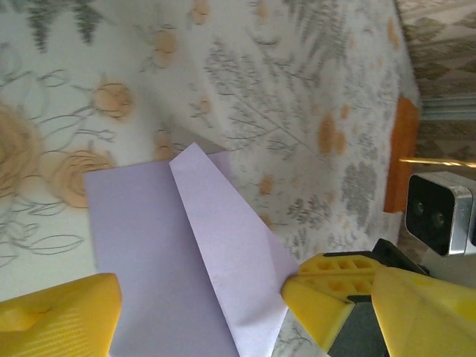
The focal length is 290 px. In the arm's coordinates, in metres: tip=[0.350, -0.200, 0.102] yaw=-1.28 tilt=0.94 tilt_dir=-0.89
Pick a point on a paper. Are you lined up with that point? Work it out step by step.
Paper: pixel (178, 253)
Going straight down, the gripper lands at: (114, 234)
Gap right in the image ≈ 0.039 m
Gap up in the image ≈ -0.023 m
Image right, in the arm's axes = (cos(yaw), sin(yaw)) = (cos(-1.28), sin(-1.28)) = (0.287, -0.958)
Image up, in the arm's axes = (-sin(yaw), cos(yaw)) = (0.958, 0.287)
Move = gap right × image right + gap up × image up = 0.039 × (0.287, -0.958) + (-0.023) × (0.958, 0.287) = (-0.011, -0.044) m
Target = tip + move = (0.350, -0.200) + (-0.011, -0.044) = (0.339, -0.244) m
Distance to move = √((-0.011)² + (-0.044)²) = 0.045 m
Lined up (within 0.02 m)? 0.045 ≥ 0.02, so no
